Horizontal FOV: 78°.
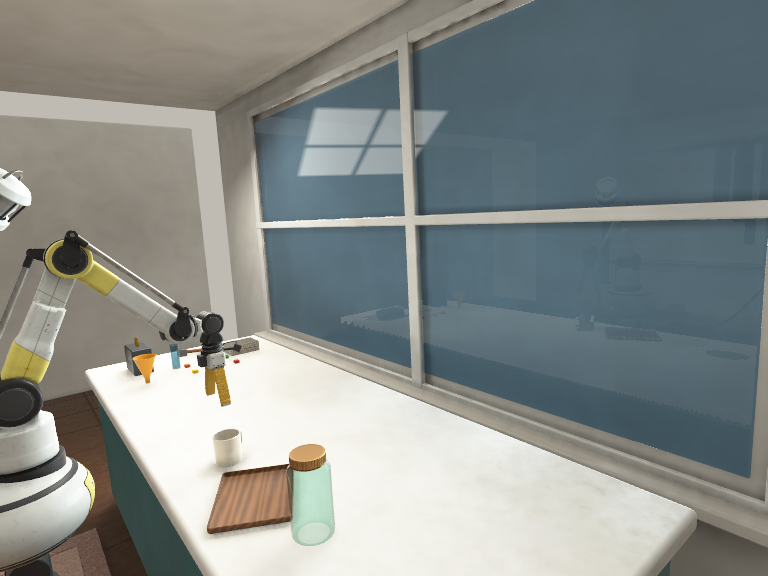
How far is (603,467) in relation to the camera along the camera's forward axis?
171.2cm

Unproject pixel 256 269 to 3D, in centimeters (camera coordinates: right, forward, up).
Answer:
(-111.9, 415.2, 16.2)

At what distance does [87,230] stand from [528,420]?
4.53 meters

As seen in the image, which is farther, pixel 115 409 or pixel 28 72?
pixel 28 72

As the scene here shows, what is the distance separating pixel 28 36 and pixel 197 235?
289.8 centimetres

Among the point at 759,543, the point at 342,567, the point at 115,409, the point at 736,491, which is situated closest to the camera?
the point at 342,567

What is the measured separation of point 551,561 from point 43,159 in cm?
515.8

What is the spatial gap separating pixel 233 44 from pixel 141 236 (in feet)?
9.43

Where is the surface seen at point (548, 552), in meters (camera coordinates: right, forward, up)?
(0.382, 1.098, -0.614)

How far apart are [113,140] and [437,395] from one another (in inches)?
167.04

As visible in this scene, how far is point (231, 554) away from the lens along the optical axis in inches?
45.09

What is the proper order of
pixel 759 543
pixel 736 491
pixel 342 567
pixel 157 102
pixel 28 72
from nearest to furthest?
1. pixel 342 567
2. pixel 759 543
3. pixel 736 491
4. pixel 28 72
5. pixel 157 102

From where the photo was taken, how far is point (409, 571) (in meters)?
1.06

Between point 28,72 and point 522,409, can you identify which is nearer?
point 522,409

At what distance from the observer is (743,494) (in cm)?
146.8

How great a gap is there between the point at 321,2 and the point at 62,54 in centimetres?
167.1

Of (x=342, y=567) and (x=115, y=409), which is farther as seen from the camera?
(x=115, y=409)

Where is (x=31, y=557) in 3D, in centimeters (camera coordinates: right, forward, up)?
(-83.9, 112.6, -64.2)

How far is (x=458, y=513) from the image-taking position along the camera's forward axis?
125.6 centimetres

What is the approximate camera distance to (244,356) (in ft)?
9.25

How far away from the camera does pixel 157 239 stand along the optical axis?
5044 millimetres

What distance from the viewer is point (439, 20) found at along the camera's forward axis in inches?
83.65

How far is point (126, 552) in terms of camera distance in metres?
2.38
